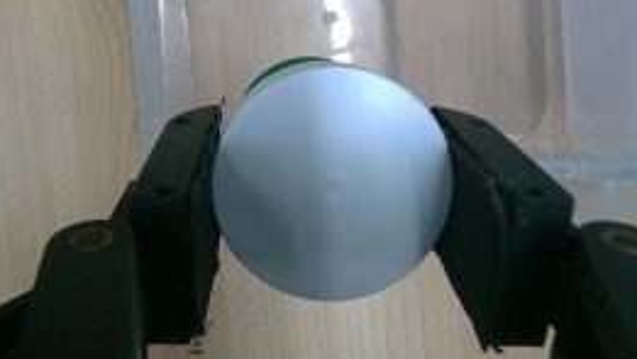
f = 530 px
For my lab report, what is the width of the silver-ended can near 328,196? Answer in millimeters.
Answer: 40
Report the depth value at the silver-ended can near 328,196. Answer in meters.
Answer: 0.087
